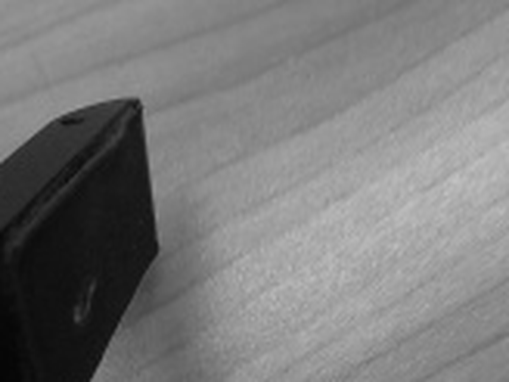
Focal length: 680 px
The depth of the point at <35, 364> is 7.3 centimeters.
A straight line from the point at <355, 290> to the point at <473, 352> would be 2.0 centimeters long.
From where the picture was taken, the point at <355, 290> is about 10.4 centimeters away.
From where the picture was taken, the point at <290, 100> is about 11.8 centimeters away.
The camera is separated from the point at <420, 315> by 10.1 centimeters.
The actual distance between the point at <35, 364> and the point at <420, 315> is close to 5.5 centimeters.
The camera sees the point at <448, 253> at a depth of 10.4 centimeters.
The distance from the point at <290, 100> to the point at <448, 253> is 3.8 centimeters.
